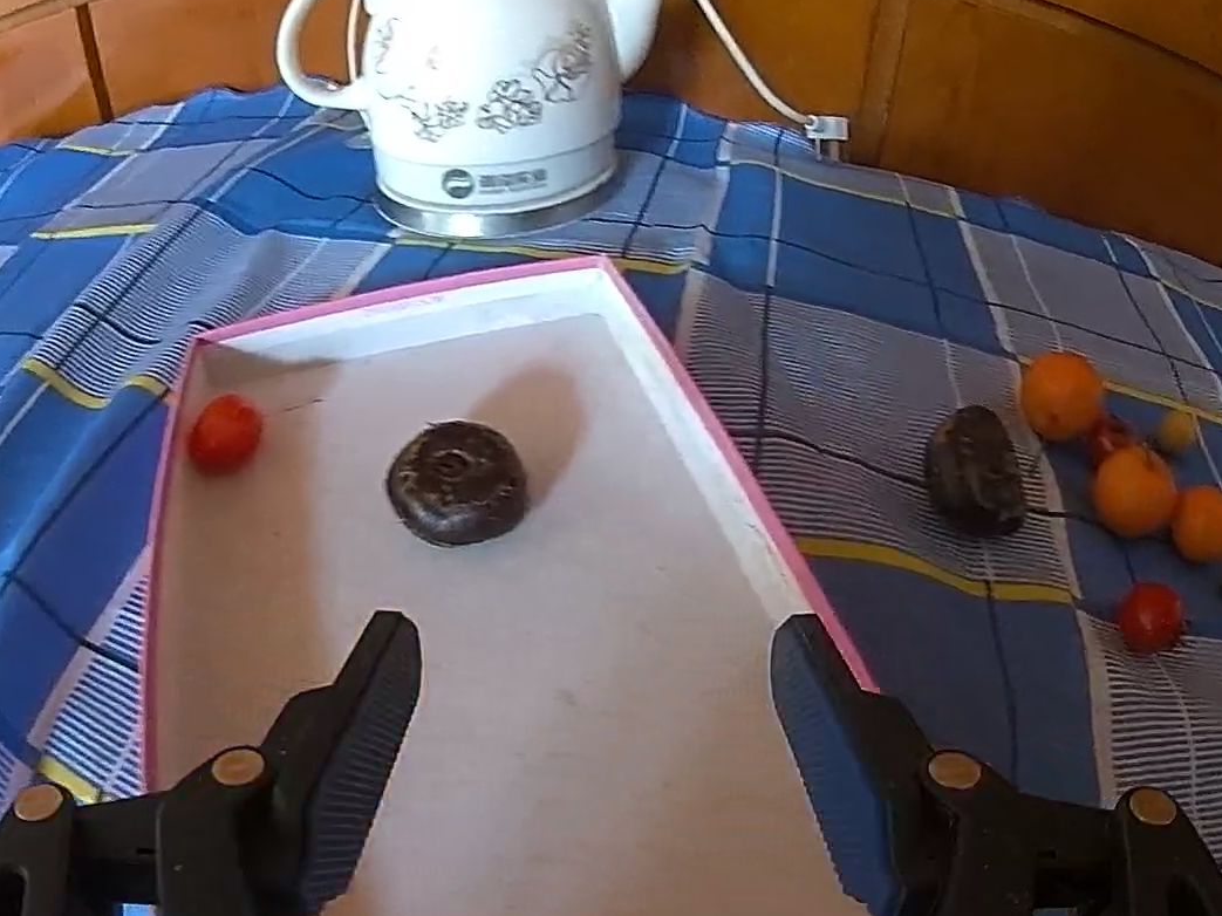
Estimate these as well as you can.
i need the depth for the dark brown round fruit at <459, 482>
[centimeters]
22.5 centimeters
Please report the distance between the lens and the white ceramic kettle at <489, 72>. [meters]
0.324 meters
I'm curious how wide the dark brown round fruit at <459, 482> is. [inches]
1.8 inches
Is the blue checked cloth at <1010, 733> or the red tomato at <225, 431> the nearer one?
the blue checked cloth
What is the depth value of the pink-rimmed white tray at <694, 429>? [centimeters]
24.8 centimeters
